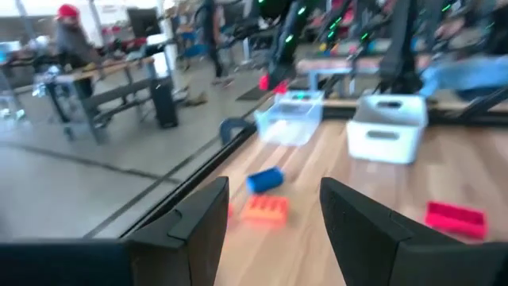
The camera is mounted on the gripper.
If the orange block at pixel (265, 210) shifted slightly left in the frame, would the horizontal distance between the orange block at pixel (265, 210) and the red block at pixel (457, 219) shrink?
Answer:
no
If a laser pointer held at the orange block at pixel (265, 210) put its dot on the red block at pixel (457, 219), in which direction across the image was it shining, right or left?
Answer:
right
